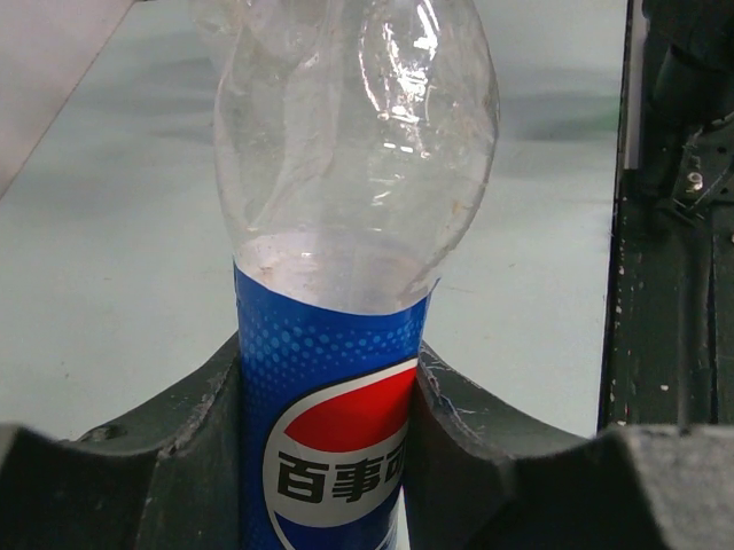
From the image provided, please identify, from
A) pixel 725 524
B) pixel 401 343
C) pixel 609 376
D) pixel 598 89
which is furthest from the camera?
pixel 598 89

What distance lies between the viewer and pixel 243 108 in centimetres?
9.3

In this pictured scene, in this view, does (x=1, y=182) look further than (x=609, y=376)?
Yes

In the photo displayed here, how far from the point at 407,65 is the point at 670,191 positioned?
1.271 ft

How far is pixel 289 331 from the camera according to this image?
9.4 cm

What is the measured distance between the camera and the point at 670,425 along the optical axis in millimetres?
331

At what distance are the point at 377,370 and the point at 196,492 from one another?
43 mm

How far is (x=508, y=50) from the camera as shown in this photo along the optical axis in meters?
0.532

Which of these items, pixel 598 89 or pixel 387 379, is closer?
pixel 387 379

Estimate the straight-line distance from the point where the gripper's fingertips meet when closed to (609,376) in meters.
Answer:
0.280

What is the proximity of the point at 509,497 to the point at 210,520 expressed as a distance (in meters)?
0.044

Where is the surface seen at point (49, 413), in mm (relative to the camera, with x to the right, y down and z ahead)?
(-296, 129, 439)

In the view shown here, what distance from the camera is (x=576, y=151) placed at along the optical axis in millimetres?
453

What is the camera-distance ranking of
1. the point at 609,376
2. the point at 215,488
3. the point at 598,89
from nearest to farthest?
1. the point at 215,488
2. the point at 609,376
3. the point at 598,89

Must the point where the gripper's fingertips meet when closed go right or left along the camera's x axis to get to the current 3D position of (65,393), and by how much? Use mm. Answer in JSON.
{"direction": "left", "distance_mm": 273}

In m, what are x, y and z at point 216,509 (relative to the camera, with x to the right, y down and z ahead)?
(-0.023, 0.036, 0.073)

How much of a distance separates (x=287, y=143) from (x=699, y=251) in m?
0.392

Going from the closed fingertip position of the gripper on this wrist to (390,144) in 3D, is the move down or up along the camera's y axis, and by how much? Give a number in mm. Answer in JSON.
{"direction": "up", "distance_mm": 41}

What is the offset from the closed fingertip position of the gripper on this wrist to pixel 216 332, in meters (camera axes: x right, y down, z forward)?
(-0.126, 0.035, 0.293)

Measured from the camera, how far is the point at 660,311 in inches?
14.46

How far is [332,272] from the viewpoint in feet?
0.293

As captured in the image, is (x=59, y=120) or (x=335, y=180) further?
(x=59, y=120)

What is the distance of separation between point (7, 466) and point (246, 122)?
74 mm

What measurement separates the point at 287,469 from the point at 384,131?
0.070 meters

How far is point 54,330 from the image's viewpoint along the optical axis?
485mm

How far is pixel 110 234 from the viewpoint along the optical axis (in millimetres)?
533

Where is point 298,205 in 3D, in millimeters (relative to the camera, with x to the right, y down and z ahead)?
(-12, -12, 88)
